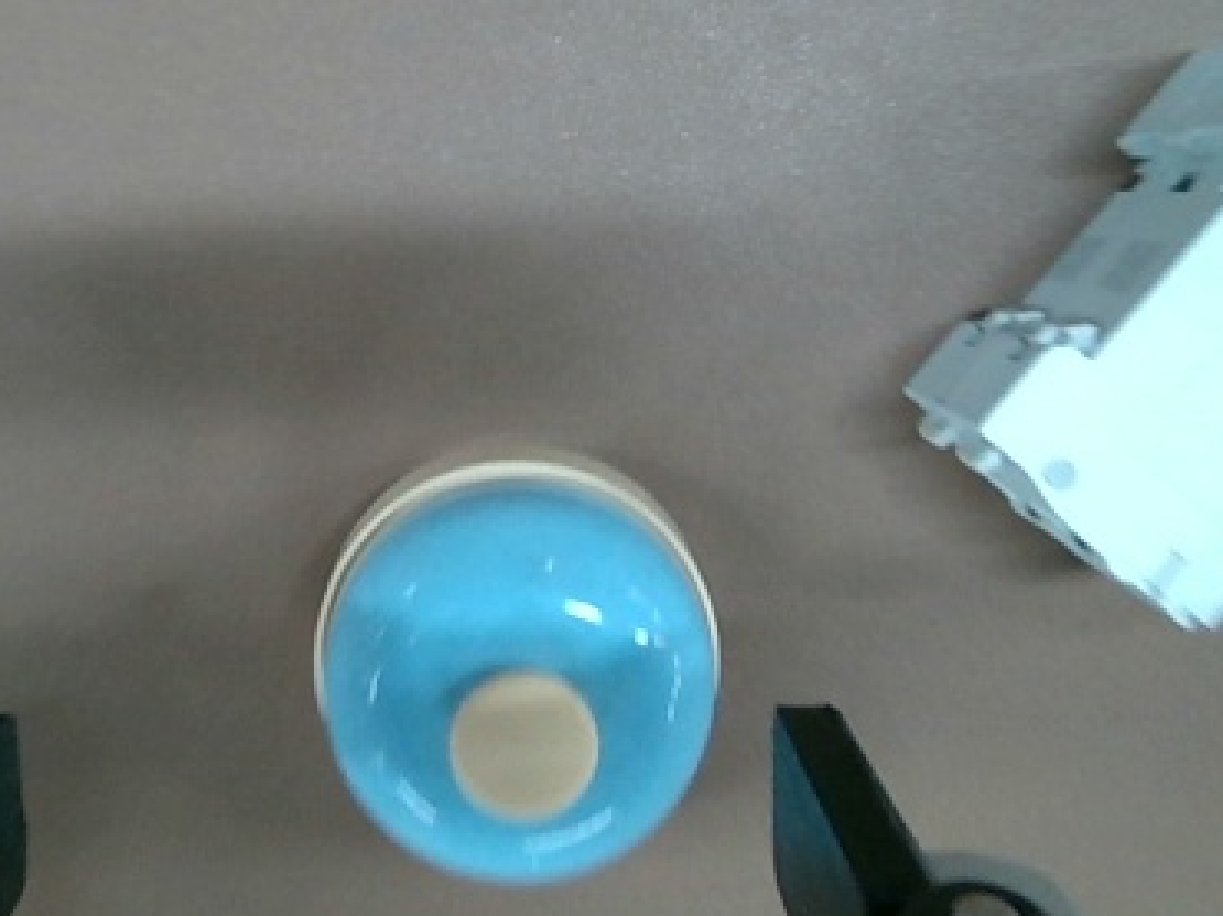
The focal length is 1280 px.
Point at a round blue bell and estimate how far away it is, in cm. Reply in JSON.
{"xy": [513, 712], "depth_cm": 17.1}
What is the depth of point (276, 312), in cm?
20.7
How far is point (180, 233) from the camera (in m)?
0.21
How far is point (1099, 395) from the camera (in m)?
0.17
